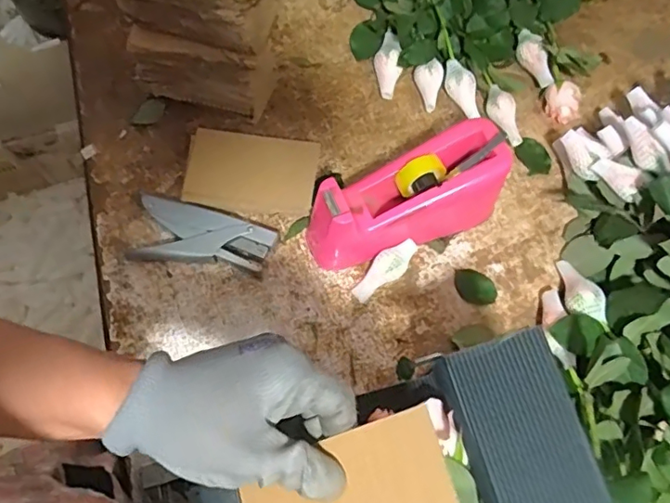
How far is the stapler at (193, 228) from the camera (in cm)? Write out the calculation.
Edges: (143, 206), (278, 236)
Actual size ≈ 14.6 cm
Size in pixels = √((278 - 143)² + (236 - 206)²) = 138 px
Focal length ≈ 550 px
Depth = focal length · actual size / size in pixels = 550 · 14.6 / 138 = 58.2 cm
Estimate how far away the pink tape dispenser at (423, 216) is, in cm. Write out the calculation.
Edges: (306, 242), (513, 155)
Actual size ≈ 22.6 cm
Size in pixels = √((513 - 306)² + (242 - 155)²) = 225 px
Depth = focal length · actual size / size in pixels = 550 · 22.6 / 225 = 55.2 cm
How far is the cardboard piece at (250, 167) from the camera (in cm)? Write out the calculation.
Edges: (186, 166), (314, 182)
Actual size ≈ 14.1 cm
Size in pixels = √((314 - 186)² + (182 - 166)²) = 129 px
Depth = focal length · actual size / size in pixels = 550 · 14.1 / 129 = 60.1 cm
